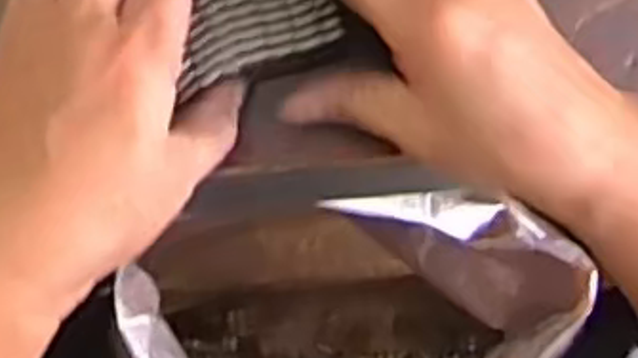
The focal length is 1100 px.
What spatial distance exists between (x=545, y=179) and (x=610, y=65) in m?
0.088

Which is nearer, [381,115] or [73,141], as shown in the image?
[73,141]

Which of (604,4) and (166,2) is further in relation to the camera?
(604,4)

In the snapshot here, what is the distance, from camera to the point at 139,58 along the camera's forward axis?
33.7 centimetres

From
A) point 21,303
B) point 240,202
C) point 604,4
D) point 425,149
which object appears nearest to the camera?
point 21,303

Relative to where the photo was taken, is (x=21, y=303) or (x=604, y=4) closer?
(x=21, y=303)

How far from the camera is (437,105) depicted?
0.352 meters

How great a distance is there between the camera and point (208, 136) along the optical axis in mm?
371

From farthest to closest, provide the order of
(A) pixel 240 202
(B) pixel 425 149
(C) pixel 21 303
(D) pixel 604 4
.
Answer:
(A) pixel 240 202 > (D) pixel 604 4 > (B) pixel 425 149 > (C) pixel 21 303

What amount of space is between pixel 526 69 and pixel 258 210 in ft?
2.103

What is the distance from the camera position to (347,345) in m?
1.129

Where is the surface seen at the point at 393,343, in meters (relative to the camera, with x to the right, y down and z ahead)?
(0.077, 0.172, 1.138)

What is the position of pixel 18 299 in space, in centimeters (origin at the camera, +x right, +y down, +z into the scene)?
(-9.0, 3.6, 32.7)

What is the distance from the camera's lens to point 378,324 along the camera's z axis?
3.728 ft

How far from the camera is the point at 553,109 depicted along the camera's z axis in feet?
1.153

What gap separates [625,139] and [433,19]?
0.075m

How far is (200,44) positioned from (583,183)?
0.457 ft

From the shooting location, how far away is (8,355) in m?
0.330

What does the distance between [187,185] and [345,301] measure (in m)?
0.776

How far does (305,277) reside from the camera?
3.291ft

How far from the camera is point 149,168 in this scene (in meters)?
0.341

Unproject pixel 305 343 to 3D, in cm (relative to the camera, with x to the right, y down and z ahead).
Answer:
(-1.4, 16.9, 111.8)

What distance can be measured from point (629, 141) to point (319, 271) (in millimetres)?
656
